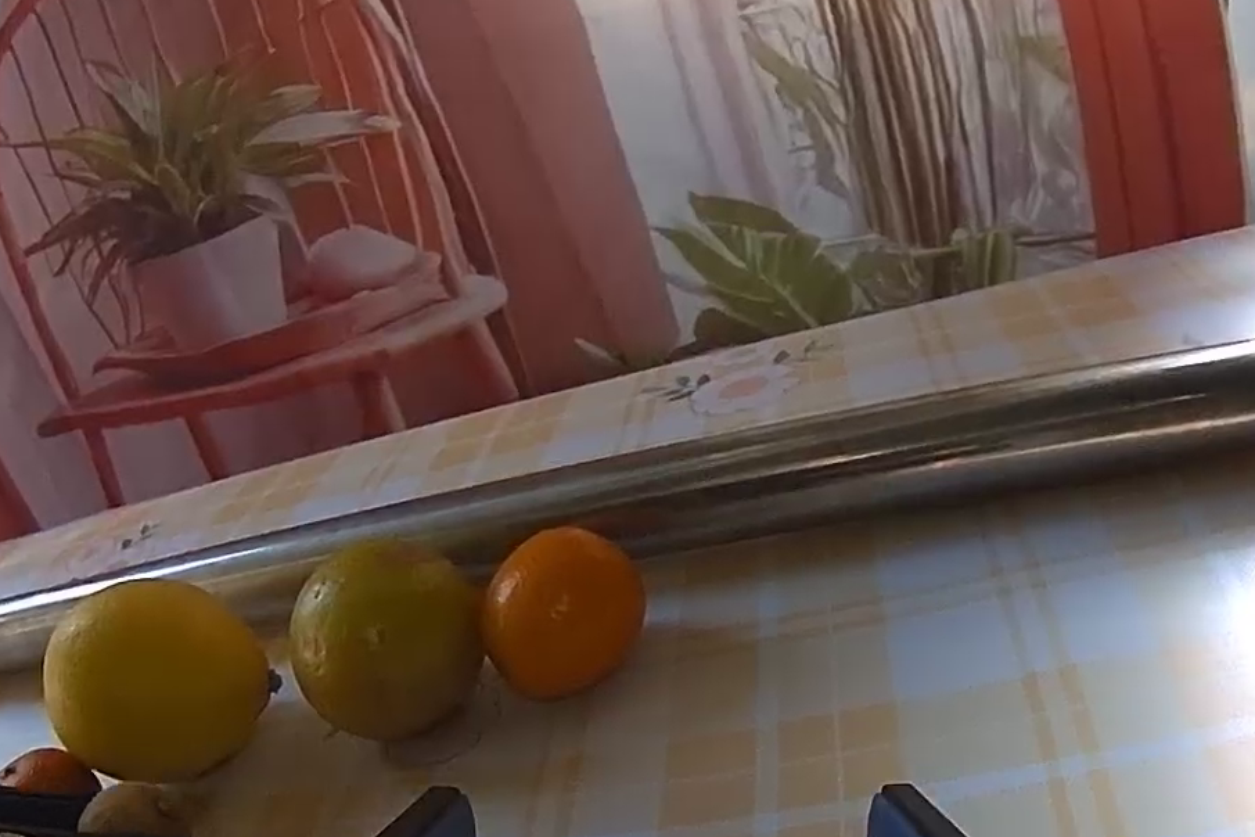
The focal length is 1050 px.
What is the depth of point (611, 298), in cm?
70.1
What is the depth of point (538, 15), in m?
0.58
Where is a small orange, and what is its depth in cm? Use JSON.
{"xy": [565, 597], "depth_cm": 23.1}
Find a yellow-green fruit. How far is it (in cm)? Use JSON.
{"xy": [158, 679], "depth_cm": 23.5}
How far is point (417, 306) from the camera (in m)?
0.72
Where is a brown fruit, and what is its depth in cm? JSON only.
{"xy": [42, 772], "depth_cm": 23.2}
